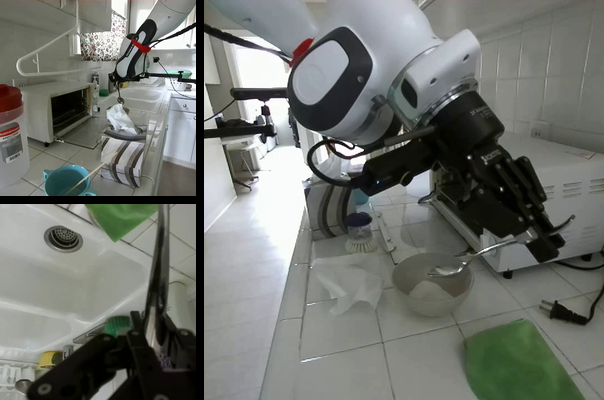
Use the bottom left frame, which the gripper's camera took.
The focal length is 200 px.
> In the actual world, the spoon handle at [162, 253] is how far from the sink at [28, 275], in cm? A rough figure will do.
57 centimetres.
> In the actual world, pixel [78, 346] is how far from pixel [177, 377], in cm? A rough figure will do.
82 centimetres.
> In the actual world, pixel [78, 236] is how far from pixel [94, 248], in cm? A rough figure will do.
6 centimetres.
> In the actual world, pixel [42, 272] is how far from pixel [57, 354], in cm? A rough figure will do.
44 centimetres.
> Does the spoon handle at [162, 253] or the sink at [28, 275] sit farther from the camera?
The sink.
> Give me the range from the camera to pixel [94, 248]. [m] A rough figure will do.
0.62 metres.
